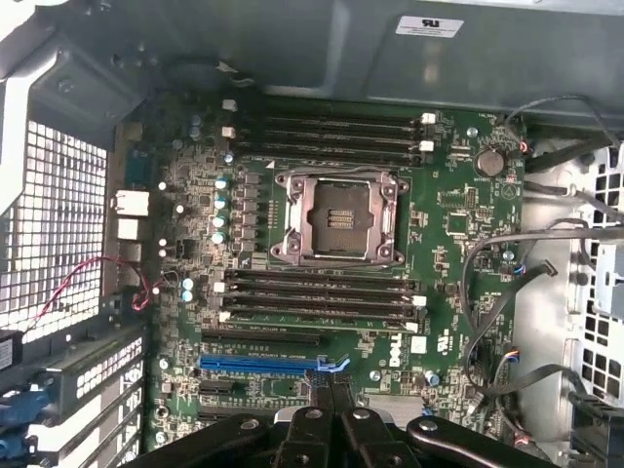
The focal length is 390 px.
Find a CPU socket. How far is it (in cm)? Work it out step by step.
Location: (341, 212)
Edges: (286, 214), (394, 221)
Apparent span = sqrt((394 - 286)^2 + (221 - 214)^2) = 108 px
Real span ≈ 8.3 cm
Distance = focal length * real span / apparent span = 390 * 8.3 / 108 = 30.0 cm
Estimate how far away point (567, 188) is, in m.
0.317
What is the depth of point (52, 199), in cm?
20.5
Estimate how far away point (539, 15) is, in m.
0.171
